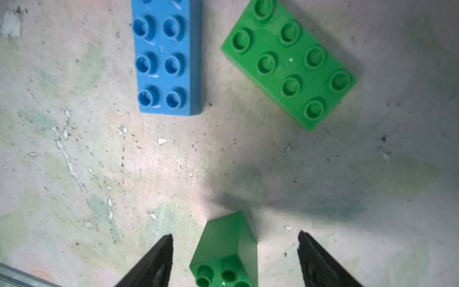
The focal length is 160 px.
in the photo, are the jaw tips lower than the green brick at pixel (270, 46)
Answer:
yes
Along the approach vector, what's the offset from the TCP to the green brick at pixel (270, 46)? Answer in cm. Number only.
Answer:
3
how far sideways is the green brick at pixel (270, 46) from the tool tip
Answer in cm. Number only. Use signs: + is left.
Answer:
-2
